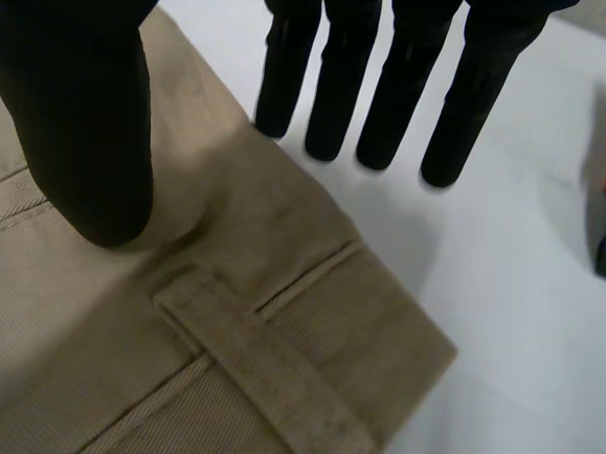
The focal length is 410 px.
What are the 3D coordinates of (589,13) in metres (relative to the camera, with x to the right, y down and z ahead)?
(0.346, -0.259, 0.506)

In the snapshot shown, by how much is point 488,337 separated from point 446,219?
2.55 inches

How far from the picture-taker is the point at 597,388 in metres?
0.16

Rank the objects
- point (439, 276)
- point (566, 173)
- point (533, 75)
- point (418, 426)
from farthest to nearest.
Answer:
point (533, 75)
point (566, 173)
point (439, 276)
point (418, 426)

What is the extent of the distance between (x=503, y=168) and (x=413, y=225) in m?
0.09

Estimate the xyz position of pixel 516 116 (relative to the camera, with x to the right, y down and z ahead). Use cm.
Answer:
(15.4, -8.0, 30.1)

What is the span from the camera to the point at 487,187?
0.23 metres

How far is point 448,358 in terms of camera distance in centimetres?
15.2

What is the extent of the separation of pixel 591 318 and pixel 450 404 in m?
0.09

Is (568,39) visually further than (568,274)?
Yes

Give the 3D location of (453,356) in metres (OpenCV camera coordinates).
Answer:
(0.055, 0.048, 0.154)

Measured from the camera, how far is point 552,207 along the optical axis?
233 millimetres

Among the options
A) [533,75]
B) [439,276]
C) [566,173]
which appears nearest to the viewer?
[439,276]

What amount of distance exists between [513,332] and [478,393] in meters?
0.04

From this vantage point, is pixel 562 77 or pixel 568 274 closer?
pixel 568 274

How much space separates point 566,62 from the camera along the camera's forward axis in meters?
0.41

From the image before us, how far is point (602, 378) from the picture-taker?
16.3cm

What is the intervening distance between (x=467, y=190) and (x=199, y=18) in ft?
0.76

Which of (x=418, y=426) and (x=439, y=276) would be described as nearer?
(x=418, y=426)

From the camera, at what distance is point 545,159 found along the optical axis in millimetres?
267

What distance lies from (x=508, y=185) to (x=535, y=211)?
0.02 meters

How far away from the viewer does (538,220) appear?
223 mm

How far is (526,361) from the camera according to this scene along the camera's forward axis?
162 millimetres
